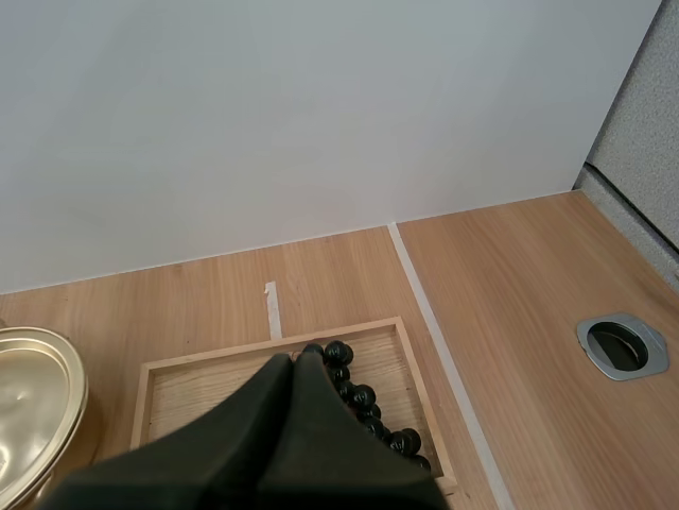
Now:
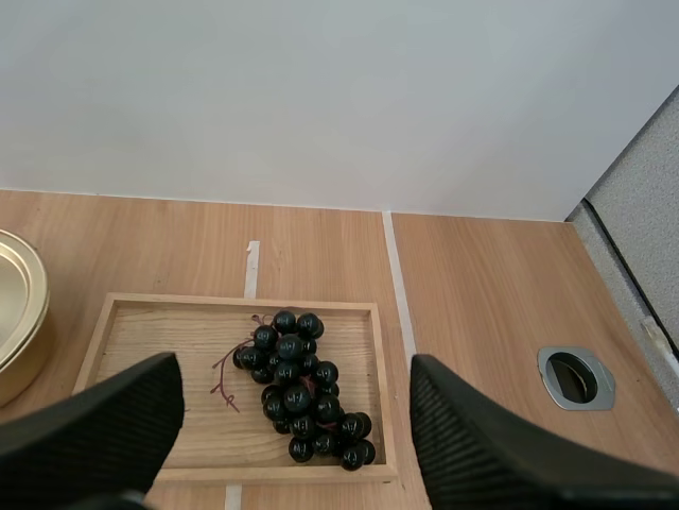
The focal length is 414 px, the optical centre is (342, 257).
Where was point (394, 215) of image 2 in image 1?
[399, 225]
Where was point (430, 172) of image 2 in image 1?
[423, 176]
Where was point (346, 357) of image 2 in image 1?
[381, 376]
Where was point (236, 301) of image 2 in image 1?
[264, 344]
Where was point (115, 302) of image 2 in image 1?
[150, 371]
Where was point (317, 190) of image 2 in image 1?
[319, 220]
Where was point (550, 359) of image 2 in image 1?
[590, 332]
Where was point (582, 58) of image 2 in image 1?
[542, 31]
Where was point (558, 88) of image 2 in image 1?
[527, 65]
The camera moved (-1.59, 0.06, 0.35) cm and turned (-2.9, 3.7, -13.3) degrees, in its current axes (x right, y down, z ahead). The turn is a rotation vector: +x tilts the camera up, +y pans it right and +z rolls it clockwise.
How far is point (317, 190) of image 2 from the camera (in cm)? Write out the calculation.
In image 1: (319, 220)
Lens distortion: small
Without the rotation = (319, 220) rotated by (2.9, -3.7, 13.3) degrees = (304, 191)
Disparity in x = 304 − 317 = -13 px
Pixels from centre = 304 − 342 = -38 px
Depth = (focal length × move right − pixels from centre × move ahead) / disparity = (414 × (-1.59) − (-38) × 0.35) / (-13) = (-658.26 − (-13.3)) / (-13) = -644.96 / (-13) = 49.6 cm
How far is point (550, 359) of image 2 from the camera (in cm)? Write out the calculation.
In image 1: (590, 332)
Lens distortion: small
Without the rotation = (590, 332) rotated by (2.9, -3.7, 13.3) degrees = (533, 358)
Disparity in x = 533 − 550 = -17 px
Pixels from centre = 533 − 342 = 191 px
Depth = (focal length × move right − pixels from centre × move ahead) / disparity = (414 × (-1.59) − 191 × 0.35) / (-17) = (-658.26 − 66.85) / (-17) = -725.11 / (-17) = 42.7 cm
